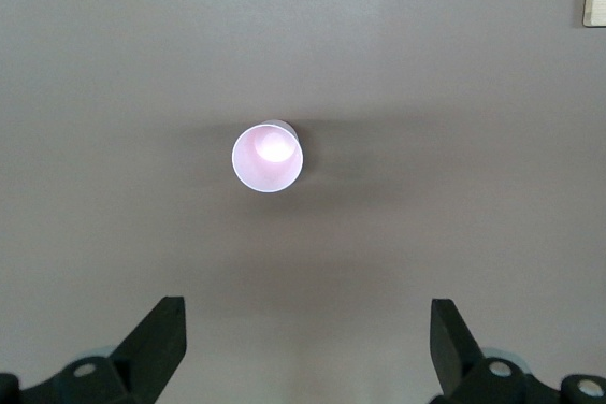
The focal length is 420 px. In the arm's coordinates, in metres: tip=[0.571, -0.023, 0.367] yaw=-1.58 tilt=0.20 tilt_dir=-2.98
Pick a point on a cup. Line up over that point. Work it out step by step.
Cup: at (269, 156)
Going straight down, the gripper lands at: (317, 117)
Error right in the image ≈ -0.063 m
Error up in the image ≈ -0.046 m
Image right, in the arm's axes = (cos(yaw), sin(yaw)) = (cos(-1.58), sin(-1.58)) = (-0.009, -1.000)
Image up, in the arm's axes = (-sin(yaw), cos(yaw)) = (1.000, -0.009)
Move = error right × image right + error up × image up = -0.063 × (-0.009, -1.000) + (-0.046) × (1.000, -0.009) = (-0.045, 0.063) m
Target = tip + move = (0.571, -0.023) + (-0.045, 0.063) = (0.526, 0.040) m
Length of the move = √((-0.045)² + 0.063²) = 0.077 m
Lined up before the move (within 0.02 m)? 0.077 ≥ 0.02, so no
